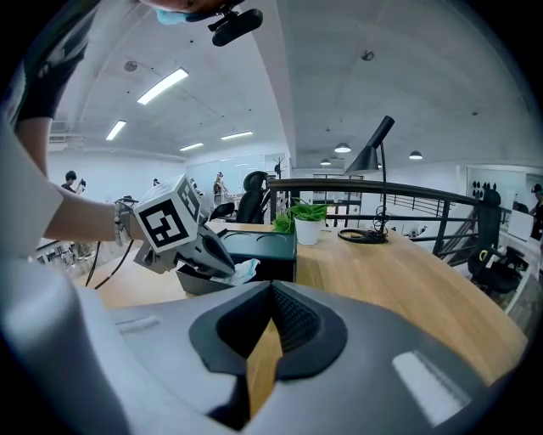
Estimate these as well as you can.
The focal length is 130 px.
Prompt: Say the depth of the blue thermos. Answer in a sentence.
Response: I don't see the blue thermos anywhere in the frame.

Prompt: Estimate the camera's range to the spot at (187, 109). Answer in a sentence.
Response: Looking through the camera, the spot at (187, 109) is about 283 cm away.

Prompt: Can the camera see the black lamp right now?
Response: Yes.

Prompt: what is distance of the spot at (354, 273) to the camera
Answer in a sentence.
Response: The scene depth at the spot at (354, 273) is 30 cm.

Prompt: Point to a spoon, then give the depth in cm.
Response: The camera can't see the spoon from here.

